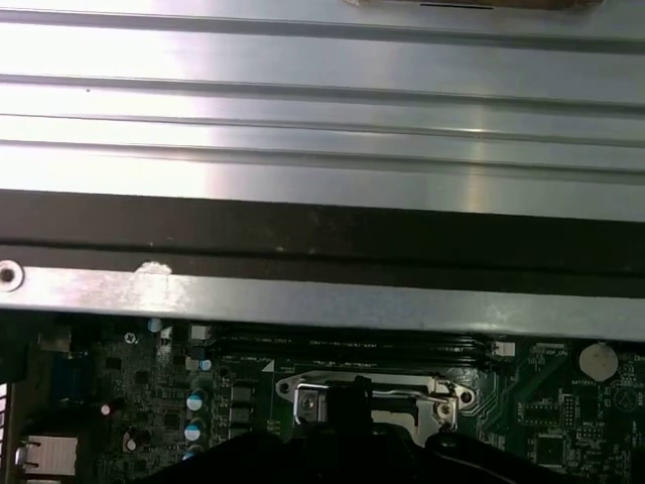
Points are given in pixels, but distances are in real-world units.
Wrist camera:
pixel [35, 348] to pixel [164, 289] straight line: 168 millimetres
pixel [35, 348] distance from viewpoint: 183 millimetres
far object pixel [258, 236] vs pixel [579, 130]: Pixel [579, 130]
3D dist pixel [258, 236] to pixel [123, 127]: 211 millimetres
camera depth of pixel [28, 212]: 62 millimetres
distance camera to pixel [164, 289]: 62 millimetres
viewer distance to pixel [496, 283]: 62 millimetres
